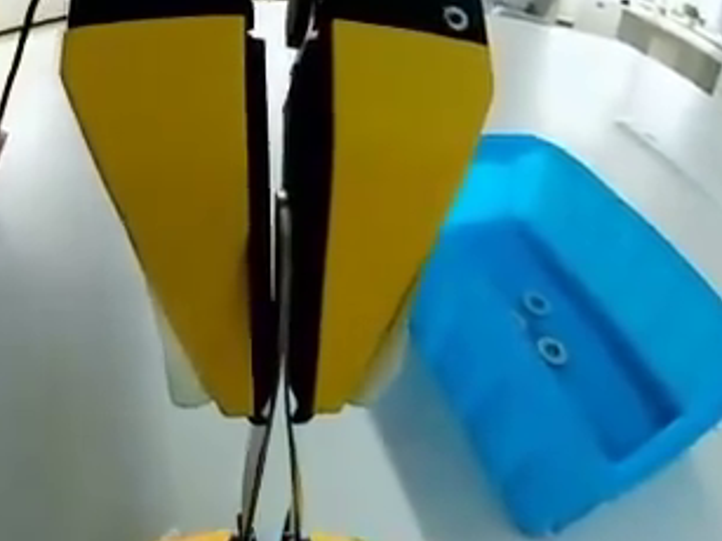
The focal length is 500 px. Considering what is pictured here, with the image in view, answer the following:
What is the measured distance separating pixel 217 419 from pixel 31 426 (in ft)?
0.228

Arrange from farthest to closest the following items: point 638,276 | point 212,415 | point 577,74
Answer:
point 577,74 → point 638,276 → point 212,415

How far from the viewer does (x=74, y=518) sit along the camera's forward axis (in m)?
0.122

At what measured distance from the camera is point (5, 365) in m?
0.159

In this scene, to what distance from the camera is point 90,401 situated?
156 mm

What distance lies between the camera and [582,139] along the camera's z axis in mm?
406

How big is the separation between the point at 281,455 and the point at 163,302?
118mm

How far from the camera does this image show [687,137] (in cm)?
50.9

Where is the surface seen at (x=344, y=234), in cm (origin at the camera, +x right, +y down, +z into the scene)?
(-0.2, -0.4, 5.5)

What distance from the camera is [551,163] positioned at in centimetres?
25.1

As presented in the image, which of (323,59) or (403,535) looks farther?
(403,535)

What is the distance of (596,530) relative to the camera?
0.147 metres

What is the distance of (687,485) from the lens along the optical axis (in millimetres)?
163

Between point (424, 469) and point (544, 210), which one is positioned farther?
point (544, 210)

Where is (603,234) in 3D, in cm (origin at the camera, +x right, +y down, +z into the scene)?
(12.1, -2.0, 22.7)

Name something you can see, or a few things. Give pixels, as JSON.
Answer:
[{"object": "tweezers", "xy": [255, 473]}]

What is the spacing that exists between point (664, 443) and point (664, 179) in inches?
13.87

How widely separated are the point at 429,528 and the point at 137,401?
0.361 ft
